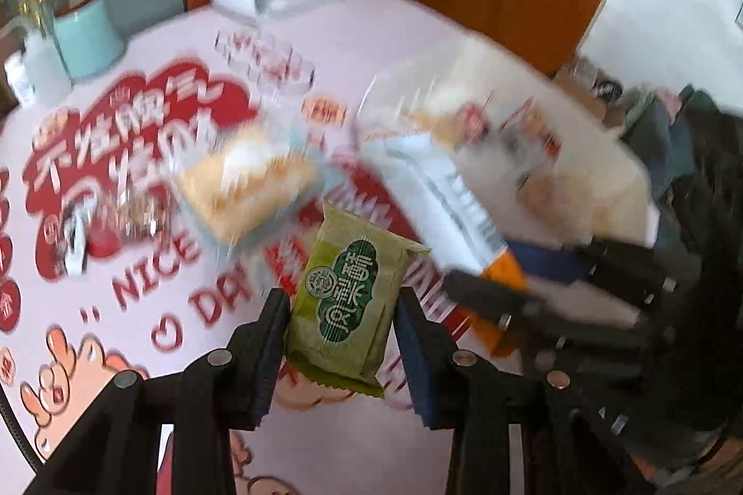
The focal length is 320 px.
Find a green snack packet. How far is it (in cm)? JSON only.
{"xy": [352, 295], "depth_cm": 10.7}
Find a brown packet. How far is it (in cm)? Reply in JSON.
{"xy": [129, 217], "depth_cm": 24.3}
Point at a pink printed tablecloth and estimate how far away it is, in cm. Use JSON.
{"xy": [77, 269], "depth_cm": 22.9}
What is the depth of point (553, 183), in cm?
27.6
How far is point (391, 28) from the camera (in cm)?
51.1
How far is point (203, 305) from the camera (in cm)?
23.9
